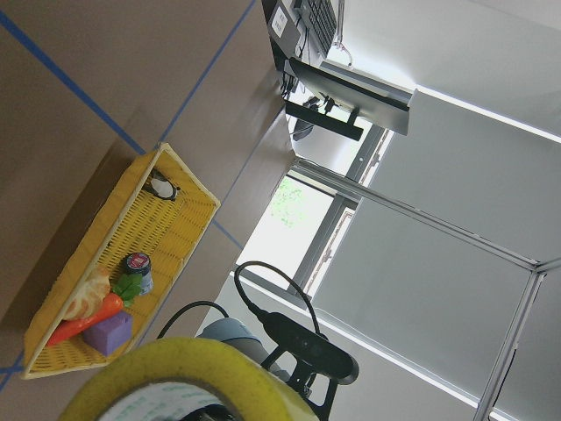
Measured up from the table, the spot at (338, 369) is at 16.9 in.
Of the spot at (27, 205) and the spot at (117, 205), the spot at (117, 205) is higher.
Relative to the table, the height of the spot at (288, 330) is 14.9 in.
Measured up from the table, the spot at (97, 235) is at 1.5 in.
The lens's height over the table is 16.3 in.
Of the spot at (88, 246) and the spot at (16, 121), the spot at (88, 246) is higher.
